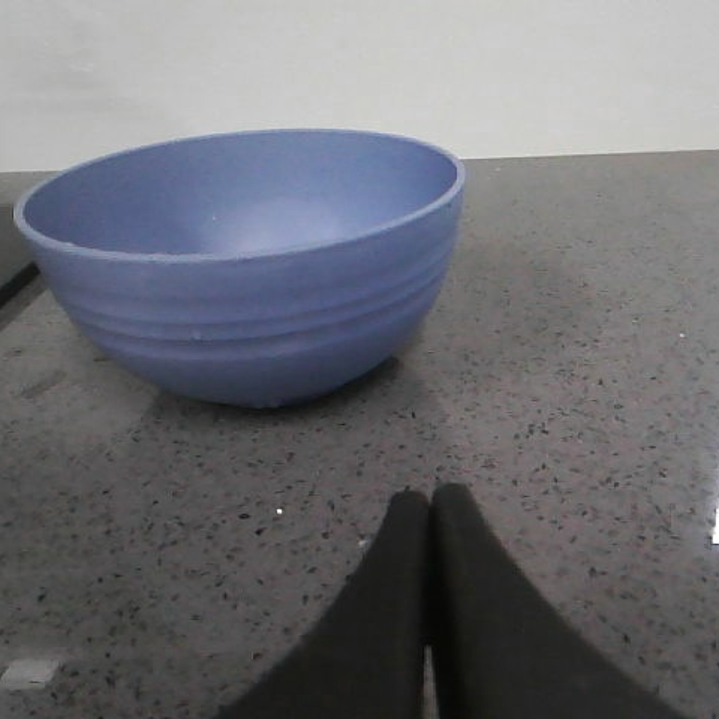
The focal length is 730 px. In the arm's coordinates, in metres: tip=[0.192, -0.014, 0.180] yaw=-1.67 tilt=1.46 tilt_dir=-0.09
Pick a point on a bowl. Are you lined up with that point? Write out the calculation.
Bowl: pixel (241, 262)
Where the gripper would land if lowered vertically: below the picture
Error right in the picture ≈ -0.048 m
Error up in the picture ≈ 0.092 m
Picture right, in the arm's axes = (cos(yaw), sin(yaw)) = (cos(-1.67), sin(-1.67)) = (-0.099, -0.995)
Picture up, in the arm's axes = (-sin(yaw), cos(yaw)) = (0.995, -0.099)
Move = error right × picture right + error up × picture up = -0.048 × (-0.099, -0.995) + 0.092 × (0.995, -0.099) = (0.096, 0.039) m
New position = tip + move = (0.192, -0.014) + (0.096, 0.039) = (0.288, 0.025) m
Distance to move = √(0.096² + 0.039²) = 0.104 m
Lined up (within 0.02 m)? 0.104 ≥ 0.02, so no
